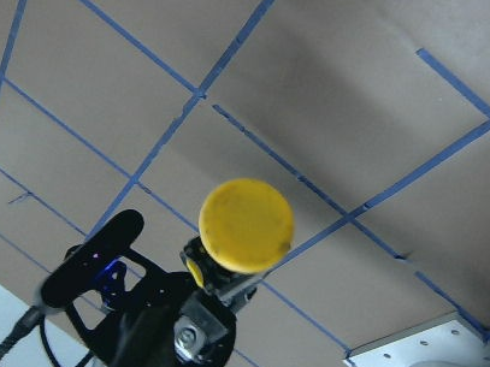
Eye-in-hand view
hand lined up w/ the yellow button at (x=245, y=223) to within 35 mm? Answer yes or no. No.
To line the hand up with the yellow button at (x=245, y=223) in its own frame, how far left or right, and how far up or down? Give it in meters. Left 0.054 m, down 0.051 m.
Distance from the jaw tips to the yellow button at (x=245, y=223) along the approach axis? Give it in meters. ~0.253 m.
